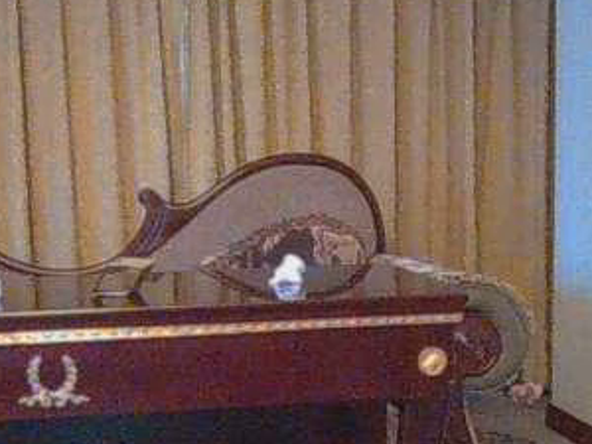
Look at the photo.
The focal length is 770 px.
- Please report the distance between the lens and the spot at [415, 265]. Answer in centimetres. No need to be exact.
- It's roughly 224 cm from the lens.
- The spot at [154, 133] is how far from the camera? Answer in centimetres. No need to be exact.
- Somewhere near 310 cm.
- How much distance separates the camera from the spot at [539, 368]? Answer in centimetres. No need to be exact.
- It's roughly 316 cm from the lens.
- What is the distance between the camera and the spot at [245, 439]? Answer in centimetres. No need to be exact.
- Roughly 146 cm from the viewpoint.
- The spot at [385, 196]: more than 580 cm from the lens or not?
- no
